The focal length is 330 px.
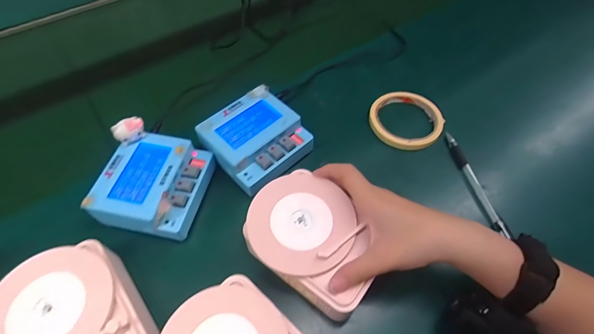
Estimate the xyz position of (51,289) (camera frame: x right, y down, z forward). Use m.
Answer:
(-0.207, 0.104, 0.278)

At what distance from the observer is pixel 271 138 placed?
1.212ft

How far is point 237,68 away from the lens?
0.582 m

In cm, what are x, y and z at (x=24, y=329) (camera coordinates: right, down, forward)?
(-21.5, 12.8, 25.9)

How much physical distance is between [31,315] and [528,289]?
396 millimetres

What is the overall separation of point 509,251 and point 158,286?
319mm

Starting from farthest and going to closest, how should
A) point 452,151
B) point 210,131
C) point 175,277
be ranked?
point 452,151
point 210,131
point 175,277

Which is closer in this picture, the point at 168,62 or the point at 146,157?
the point at 146,157

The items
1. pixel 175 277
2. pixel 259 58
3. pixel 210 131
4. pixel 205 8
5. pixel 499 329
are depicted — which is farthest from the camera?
pixel 205 8

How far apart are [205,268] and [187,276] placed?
19mm

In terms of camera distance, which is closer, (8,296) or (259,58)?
(8,296)

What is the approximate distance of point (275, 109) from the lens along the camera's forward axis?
39.7 centimetres

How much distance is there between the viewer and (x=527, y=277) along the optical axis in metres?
0.259

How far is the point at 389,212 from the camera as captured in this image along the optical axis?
0.939 ft

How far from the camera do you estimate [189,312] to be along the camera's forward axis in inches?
10.47

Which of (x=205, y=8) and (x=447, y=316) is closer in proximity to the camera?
(x=447, y=316)

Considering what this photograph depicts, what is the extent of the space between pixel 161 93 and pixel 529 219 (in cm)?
114.6

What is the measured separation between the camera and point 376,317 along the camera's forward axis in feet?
1.010

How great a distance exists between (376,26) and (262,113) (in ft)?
1.002

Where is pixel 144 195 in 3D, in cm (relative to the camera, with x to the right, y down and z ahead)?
(-15.4, 2.9, 33.3)

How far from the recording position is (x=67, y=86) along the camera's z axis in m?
0.601

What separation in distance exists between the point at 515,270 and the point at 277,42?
0.490m

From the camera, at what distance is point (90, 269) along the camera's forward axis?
0.940ft
